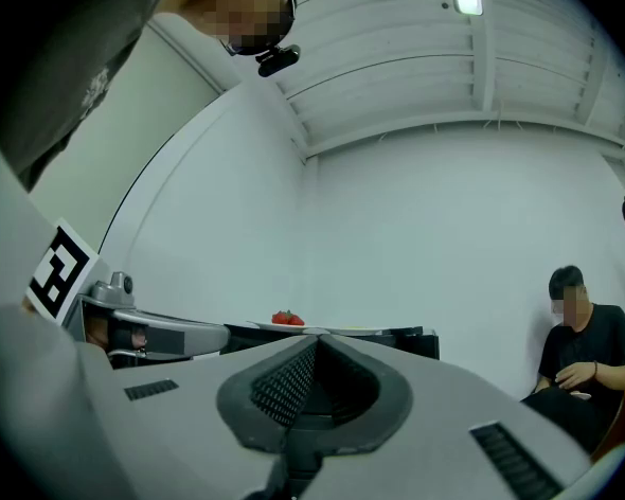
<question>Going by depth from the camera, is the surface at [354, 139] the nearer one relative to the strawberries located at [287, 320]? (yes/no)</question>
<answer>no</answer>
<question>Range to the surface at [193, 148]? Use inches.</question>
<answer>Close to 23.4 in.</answer>
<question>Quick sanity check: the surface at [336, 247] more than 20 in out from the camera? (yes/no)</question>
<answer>yes</answer>
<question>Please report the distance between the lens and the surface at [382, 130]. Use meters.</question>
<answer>I'd say 1.202 m.</answer>
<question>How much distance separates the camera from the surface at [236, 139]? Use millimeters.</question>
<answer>The surface at [236, 139] sits about 834 mm away.</answer>
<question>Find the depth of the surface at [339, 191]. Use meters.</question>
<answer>The depth is 1.309 m.</answer>
